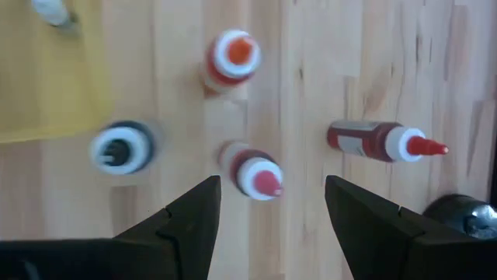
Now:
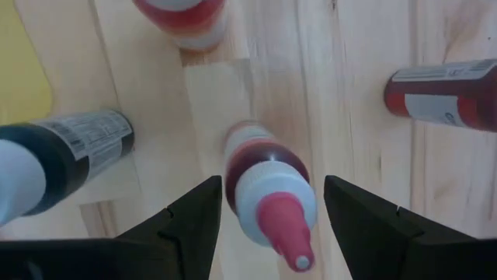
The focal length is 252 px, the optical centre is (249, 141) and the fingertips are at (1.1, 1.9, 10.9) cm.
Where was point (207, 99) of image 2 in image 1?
[217, 123]
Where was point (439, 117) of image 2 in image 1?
[355, 151]
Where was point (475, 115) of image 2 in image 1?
[370, 151]
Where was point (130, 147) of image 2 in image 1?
[161, 148]
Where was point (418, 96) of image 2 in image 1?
[345, 137]
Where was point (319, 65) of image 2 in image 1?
[289, 110]
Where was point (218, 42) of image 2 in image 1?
[230, 89]
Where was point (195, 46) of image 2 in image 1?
[216, 88]
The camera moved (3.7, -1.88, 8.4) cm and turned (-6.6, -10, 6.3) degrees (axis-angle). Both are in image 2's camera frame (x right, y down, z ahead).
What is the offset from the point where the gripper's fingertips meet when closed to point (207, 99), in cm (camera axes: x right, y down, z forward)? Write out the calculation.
Same point in image 1: (217, 123)
Lens distortion: small
With the camera's turn undone = (217, 123) rotated by (6.6, 10, -6.3) degrees = (258, 95)
Parallax in x = 258 - 207 = 51 px
Pixels from centre = 258 - 249 = 9 px
Depth = (focal length * move right - pixels from centre * move ahead) / parallax = (252 * 3.7 - 9 * 8.4) / 51 = (932.4 - 75.6) / 51 = 856.8 / 51 = 16.8 cm
Right of the camera = (x - centre x) * depth / focal length = (207 - 249) * 16.8 / 252 = -2.8 cm
Down from the camera = (y - centre y) * depth / focal length = (99 - 141) * 16.8 / 252 = -2.8 cm
From the fingertips = (right, down, depth) - fingertips = (-2.8, -2.8, 16.8) - (1.1, 1.9, 10.9) = (-3.9, -4.7, 5.9) cm
Would the fingertips close on that exact spot? no
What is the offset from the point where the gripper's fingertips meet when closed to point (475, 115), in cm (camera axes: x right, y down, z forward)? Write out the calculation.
Same point in image 1: (370, 151)
Lens distortion: small
With the camera's turn undone = (370, 151) rotated by (6.6, 10, -6.3) degrees = (429, 104)
Parallax in x = 429 - 475 = -46 px
Pixels from centre = 429 - 249 = 180 px
Depth = (focal length * move right - pixels from centre * move ahead) / parallax = (252 * 3.7 - 180 * 8.4) / (-46) = (932.4 - 1512) / (-46) = -579.6 / (-46) = 12.6 cm
Right of the camera: about 11.5 cm
Down from the camera: about -1.3 cm
From the fingertips = (right, down, depth) - fingertips = (11.5, -1.3, 12.6) - (1.1, 1.9, 10.9) = (10.4, -3.2, 1.7) cm
Would the fingertips close on that exact spot? no
